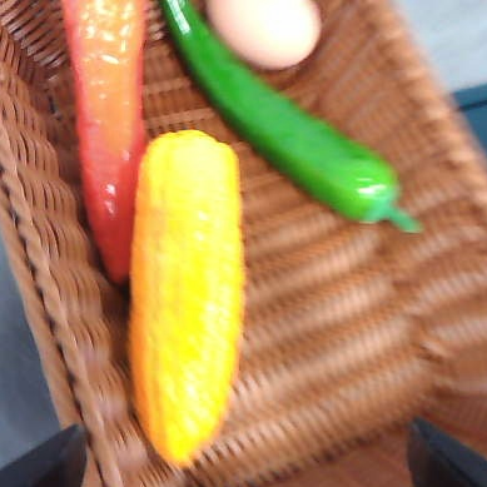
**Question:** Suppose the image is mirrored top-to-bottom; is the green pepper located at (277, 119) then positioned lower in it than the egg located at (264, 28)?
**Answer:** no

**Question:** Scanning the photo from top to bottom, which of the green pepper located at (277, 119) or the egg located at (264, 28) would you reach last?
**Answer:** the green pepper

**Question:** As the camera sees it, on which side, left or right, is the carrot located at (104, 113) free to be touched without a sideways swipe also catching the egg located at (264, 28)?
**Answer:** left

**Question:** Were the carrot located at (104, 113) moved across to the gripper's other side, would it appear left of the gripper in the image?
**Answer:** no

